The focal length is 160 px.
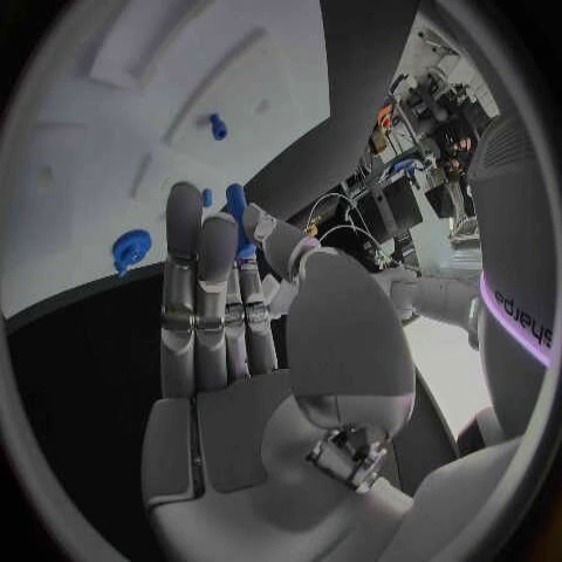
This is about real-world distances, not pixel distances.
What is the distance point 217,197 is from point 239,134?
0.109m

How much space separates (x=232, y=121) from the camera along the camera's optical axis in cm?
12.1

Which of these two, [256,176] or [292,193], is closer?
[256,176]

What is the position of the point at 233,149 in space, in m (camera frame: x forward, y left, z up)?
(0.160, 0.051, 0.127)

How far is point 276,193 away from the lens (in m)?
0.368

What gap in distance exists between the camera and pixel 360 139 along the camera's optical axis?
11.37 inches

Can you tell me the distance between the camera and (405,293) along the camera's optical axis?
0.356 meters

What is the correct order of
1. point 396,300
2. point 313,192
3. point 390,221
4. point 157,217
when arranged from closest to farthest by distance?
point 157,217, point 396,300, point 313,192, point 390,221

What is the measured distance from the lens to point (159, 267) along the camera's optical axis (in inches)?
12.47

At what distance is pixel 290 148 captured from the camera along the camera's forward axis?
22.4 centimetres

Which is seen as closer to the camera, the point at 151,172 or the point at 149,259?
the point at 151,172

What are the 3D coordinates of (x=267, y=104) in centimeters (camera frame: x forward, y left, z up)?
(12.4, 0.9, 14.5)

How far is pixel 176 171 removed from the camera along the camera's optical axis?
136 mm

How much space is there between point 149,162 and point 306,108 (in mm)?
185

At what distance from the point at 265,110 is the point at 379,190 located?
111.0 centimetres

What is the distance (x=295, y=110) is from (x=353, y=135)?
19.9cm

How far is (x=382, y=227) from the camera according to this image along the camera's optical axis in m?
0.950

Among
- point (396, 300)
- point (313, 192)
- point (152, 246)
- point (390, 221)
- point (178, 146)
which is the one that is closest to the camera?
point (178, 146)

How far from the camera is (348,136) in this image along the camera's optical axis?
259 millimetres

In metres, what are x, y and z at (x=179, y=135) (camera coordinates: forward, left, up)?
(0.103, 0.087, 0.105)

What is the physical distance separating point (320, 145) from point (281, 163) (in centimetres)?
8.5

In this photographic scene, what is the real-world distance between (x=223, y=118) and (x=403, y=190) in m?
1.211

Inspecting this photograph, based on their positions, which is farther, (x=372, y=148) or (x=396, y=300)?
(x=372, y=148)
